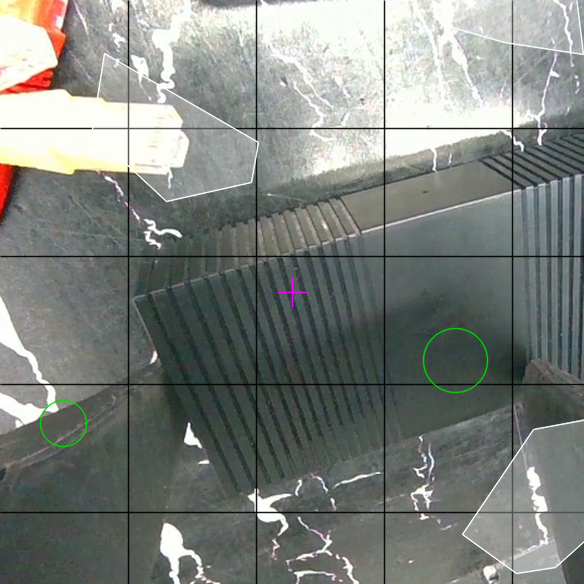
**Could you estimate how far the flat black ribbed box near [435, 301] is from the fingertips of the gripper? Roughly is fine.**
3 cm.

